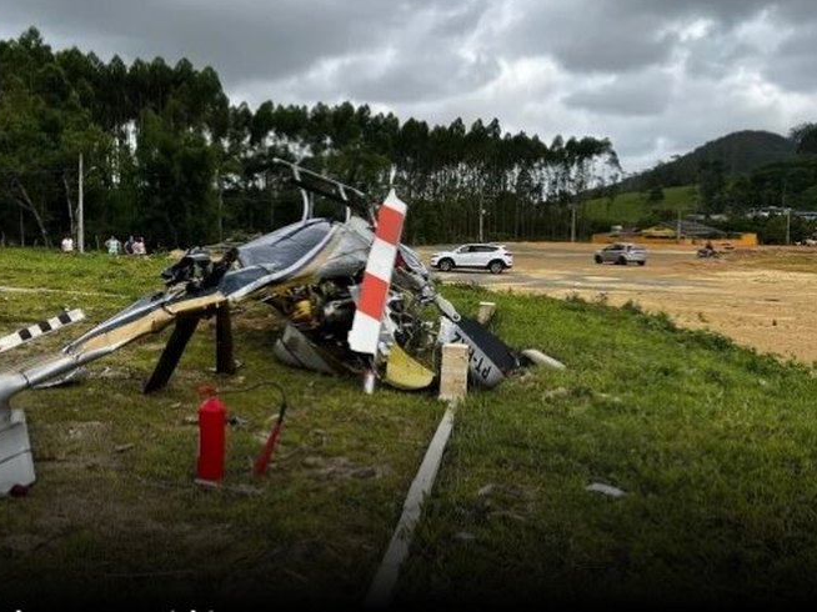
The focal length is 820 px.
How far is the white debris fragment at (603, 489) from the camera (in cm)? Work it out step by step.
Endpoints: (586, 485), (625, 495)
Physical size: about 24.7 cm
Size in pixels = sqrt((625 - 586)^2 + (495 - 485)^2) = 40 px
Distance from the camera = focal length * physical size / size in pixels = 820 * 24.7 / 40 = 506.4 cm
